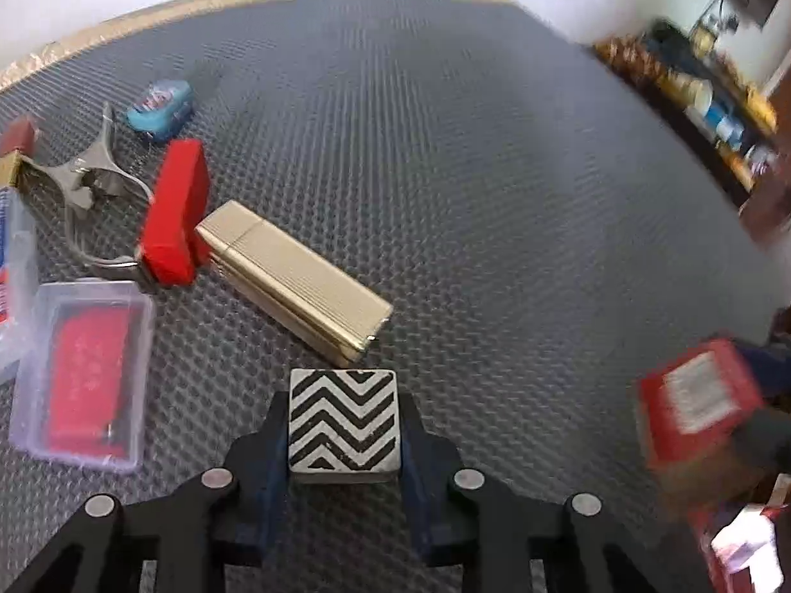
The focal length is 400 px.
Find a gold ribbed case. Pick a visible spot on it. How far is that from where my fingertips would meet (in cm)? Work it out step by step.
Where the fingertips would meet: at (342, 397), depth ≈ 13.1 cm
Gold ribbed case: at (294, 282), depth ≈ 14.8 cm
Forward = object depth − fingertip depth = 14.8 − 13.1 = 1.7 cm
Right of the fingertips ≈ -1.8 cm
Down from the fingertips ≈ -3.9 cm
Total distance = √(forward² + right² + down²) = √(1.7² + (-1.8)² + (-3.9)²) = 4.6 cm
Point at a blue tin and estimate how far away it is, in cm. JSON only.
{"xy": [159, 106], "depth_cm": 19.1}
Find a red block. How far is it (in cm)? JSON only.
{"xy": [175, 214], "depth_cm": 14.6}
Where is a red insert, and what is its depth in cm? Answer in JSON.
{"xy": [88, 375], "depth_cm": 12.6}
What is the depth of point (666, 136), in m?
0.31
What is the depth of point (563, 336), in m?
0.17
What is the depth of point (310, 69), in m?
0.25
